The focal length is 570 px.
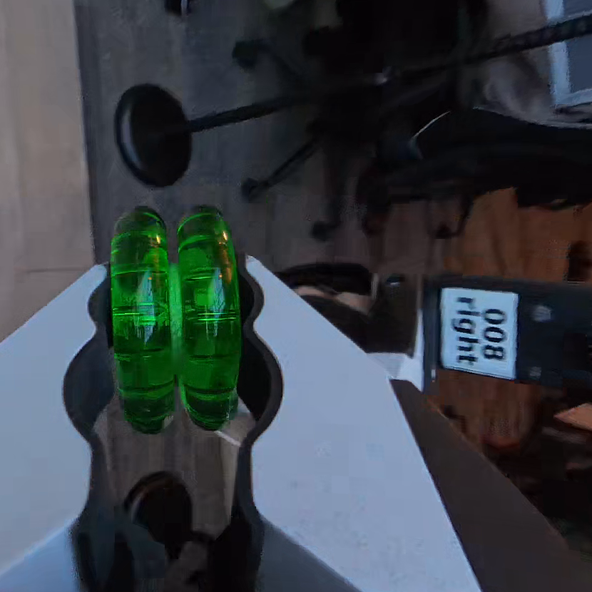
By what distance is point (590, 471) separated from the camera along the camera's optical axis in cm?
213.1

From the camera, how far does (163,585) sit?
40.98 inches

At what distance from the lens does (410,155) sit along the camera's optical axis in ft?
5.015

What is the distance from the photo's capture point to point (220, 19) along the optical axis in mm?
1602

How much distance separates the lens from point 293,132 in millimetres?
1899

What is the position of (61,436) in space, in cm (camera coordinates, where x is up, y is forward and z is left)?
(-2.1, 7.8, 3.5)

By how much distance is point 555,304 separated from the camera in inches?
10.16

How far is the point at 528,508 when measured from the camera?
0.080 meters

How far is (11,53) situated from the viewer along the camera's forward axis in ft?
3.475

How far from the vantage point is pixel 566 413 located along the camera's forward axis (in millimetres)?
4273

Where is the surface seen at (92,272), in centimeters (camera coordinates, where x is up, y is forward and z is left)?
(0.5, 11.8, 4.5)
